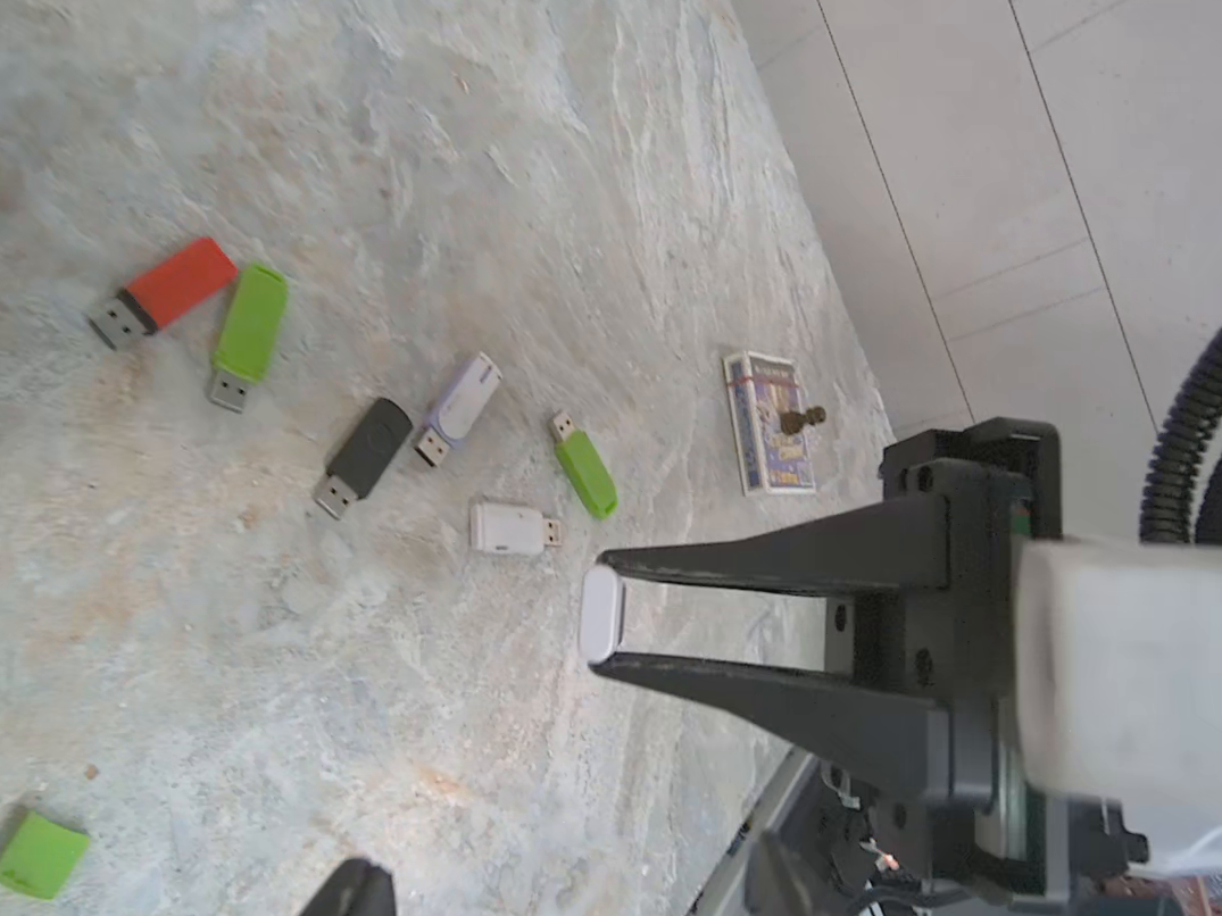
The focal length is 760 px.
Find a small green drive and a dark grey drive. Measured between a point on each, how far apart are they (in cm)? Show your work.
Small green drive: at (587, 476), depth ≈ 38.0 cm
Dark grey drive: at (365, 455), depth ≈ 30.1 cm
Offset in the image plane ≈ 8.9 cm
Depth offset = 38.0 - 30.1 = 7.9 cm
Total distance = sqrt(offset in the image plane^2 + depth offset^2) = sqrt(8.9^2 + 7.9^2) = 11.9 cm
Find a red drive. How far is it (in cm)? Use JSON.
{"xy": [165, 291], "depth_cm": 26.1}
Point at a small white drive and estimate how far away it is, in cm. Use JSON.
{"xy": [503, 525], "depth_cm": 34.0}
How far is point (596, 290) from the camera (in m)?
0.426
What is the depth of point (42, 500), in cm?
22.8
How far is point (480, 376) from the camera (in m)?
0.347
